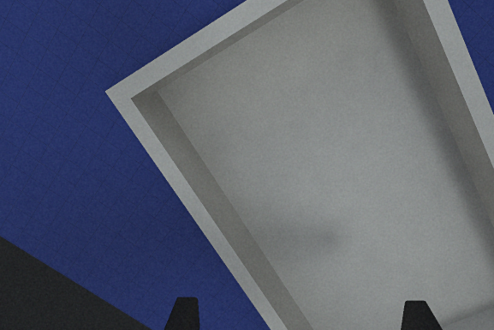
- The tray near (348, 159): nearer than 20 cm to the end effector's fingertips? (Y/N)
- Y
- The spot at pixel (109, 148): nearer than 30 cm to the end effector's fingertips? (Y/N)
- Y
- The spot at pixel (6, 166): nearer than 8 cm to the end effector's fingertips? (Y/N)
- N
